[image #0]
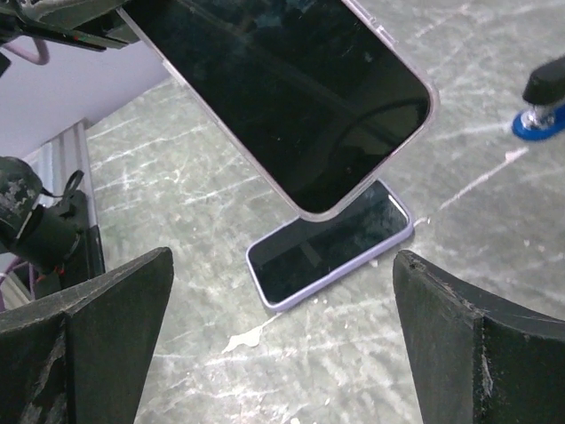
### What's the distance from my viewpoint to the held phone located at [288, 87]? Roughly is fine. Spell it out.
One hundred sixty-two millimetres.

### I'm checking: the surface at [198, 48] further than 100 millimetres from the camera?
Yep.

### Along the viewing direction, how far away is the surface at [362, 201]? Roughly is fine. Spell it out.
Three hundred sixty-three millimetres.

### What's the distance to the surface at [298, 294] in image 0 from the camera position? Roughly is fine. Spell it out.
Three hundred thirty-three millimetres.

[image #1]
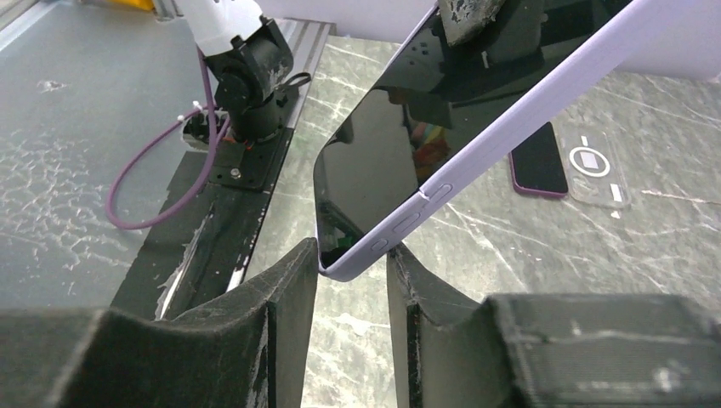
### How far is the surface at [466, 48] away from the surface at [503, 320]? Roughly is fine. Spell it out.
One hundred seven millimetres.

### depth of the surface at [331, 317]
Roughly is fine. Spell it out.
Three hundred seventy-four millimetres.

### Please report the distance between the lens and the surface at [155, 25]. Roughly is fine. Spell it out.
Six hundred fifty-two millimetres.

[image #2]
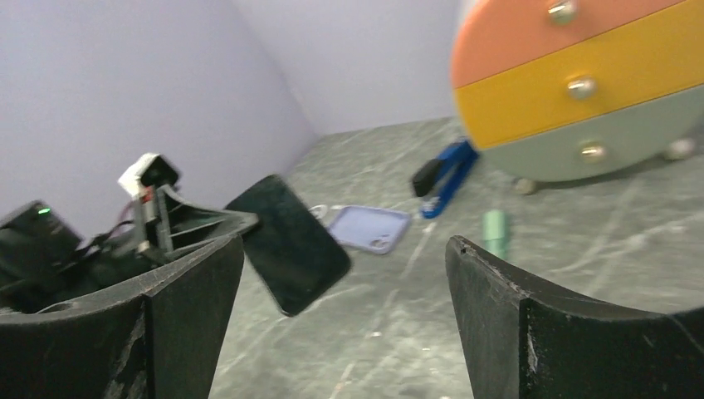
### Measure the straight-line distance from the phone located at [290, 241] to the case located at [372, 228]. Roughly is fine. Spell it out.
Two hundred sixty-four millimetres.

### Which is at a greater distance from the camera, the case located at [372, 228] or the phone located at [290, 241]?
The case.

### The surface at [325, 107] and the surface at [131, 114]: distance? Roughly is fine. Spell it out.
Four hundred thirty-one millimetres.

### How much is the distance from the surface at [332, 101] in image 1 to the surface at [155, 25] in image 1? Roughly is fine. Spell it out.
Three hundred seventy-three millimetres.

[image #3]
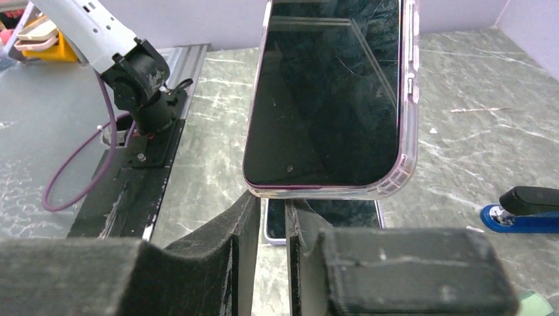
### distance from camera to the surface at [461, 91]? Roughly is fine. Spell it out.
Five hundred thirty-one millimetres.

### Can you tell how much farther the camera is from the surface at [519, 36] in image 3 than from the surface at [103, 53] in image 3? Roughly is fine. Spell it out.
Two hundred thirty-nine millimetres.

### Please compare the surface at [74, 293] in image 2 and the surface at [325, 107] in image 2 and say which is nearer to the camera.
The surface at [74, 293] in image 2.

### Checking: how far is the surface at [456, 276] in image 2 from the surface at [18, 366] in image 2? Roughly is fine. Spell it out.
One hundred nineteen millimetres.

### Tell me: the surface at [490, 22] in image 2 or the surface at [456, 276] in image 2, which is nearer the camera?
The surface at [456, 276] in image 2.

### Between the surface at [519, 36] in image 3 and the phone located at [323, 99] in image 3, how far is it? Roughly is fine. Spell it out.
Seven hundred fifty-one millimetres.

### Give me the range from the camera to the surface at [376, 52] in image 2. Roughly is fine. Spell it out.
Seven hundred twelve millimetres.

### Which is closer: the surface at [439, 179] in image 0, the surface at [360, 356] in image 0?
The surface at [360, 356] in image 0.

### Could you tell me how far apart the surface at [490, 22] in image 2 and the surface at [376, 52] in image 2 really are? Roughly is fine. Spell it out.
Four hundred thirteen millimetres.

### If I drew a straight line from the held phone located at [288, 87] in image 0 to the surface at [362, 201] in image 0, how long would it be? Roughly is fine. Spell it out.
Two hundred eighteen millimetres.

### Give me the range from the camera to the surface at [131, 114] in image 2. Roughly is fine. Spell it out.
Seven hundred five millimetres.

